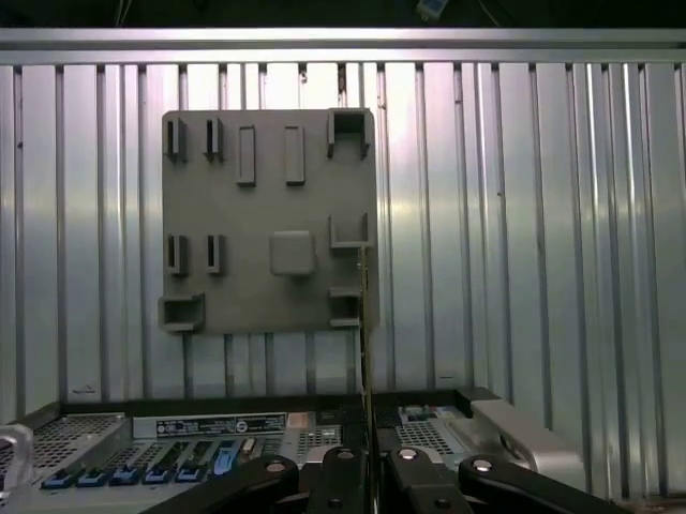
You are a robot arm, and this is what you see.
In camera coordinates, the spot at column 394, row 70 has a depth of 0.430 m.
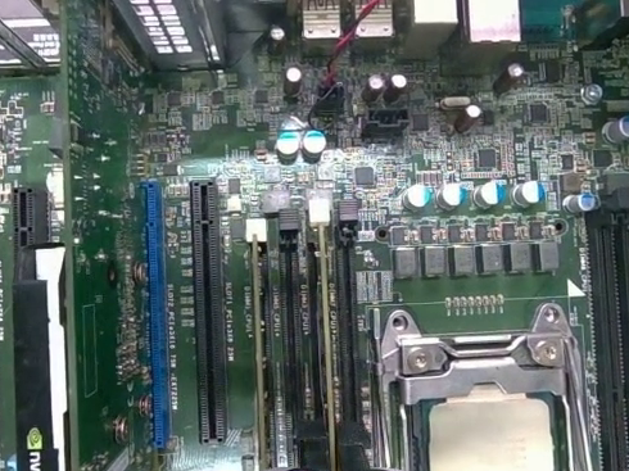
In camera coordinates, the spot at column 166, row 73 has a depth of 0.185 m.
